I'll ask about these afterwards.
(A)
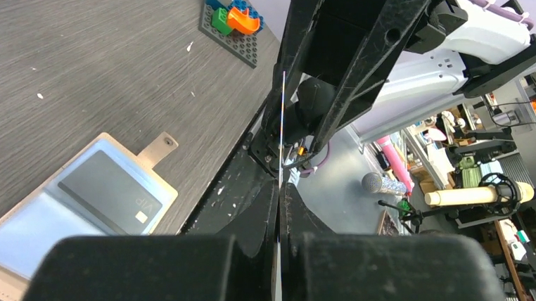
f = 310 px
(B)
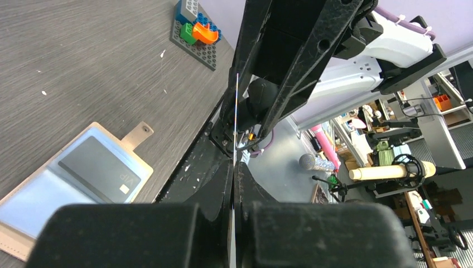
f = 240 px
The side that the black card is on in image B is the left.
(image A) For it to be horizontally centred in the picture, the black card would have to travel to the right.
